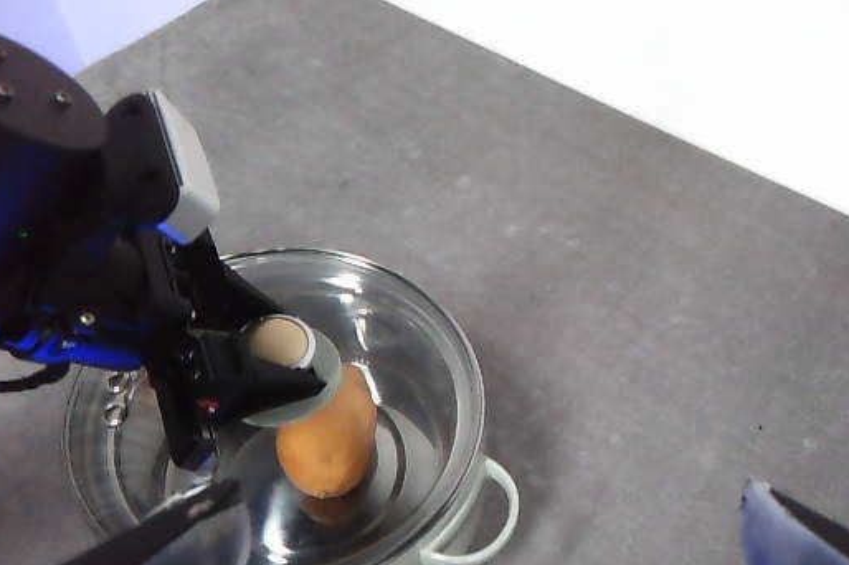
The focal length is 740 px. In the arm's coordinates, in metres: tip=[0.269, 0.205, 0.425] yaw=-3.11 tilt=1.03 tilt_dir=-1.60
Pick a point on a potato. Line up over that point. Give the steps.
Potato: at (326, 435)
Where the gripper would land: below the picture
Gap right in the picture ~ -0.077 m
Gap up in the picture ~ 0.190 m
Picture right, in the arm's axes = (cos(yaw), sin(yaw)) = (cos(-3.11), sin(-3.11)) = (-1.000, -0.032)
Picture up, in the arm's axes = (-sin(yaw), cos(yaw)) = (0.032, -1.000)
Move = gap right * picture right + gap up * picture up = -0.077 * (-1.000, -0.032) + 0.190 * (0.032, -1.000) = (0.083, -0.188) m
New position = tip + move = (0.269, 0.205) + (0.083, -0.188) = (0.352, 0.017) m
Distance to move = sqrt(0.083**2 + (-0.188)**2) = 0.206 m
Already lined up (within 0.02 m)? 0.206 >= 0.02, so no
